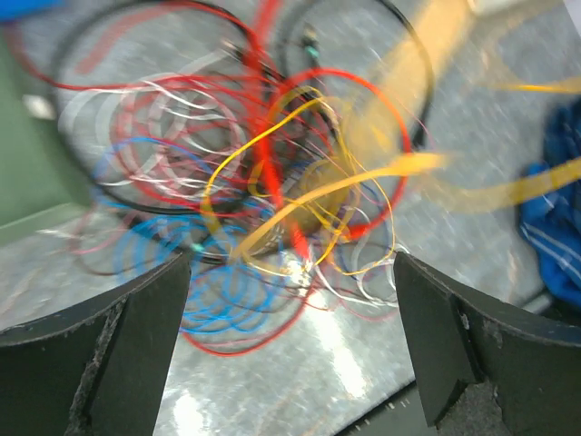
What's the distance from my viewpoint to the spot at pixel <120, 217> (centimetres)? Maybe 34.2 cm.
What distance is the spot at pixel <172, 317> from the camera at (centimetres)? Approximately 12.8 cm.
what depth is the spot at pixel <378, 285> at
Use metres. That's 0.400 m.
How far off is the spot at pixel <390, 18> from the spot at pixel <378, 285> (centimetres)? Close to 32.8 cm.
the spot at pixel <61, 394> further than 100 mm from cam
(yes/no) No.
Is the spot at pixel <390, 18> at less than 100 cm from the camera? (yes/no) Yes.
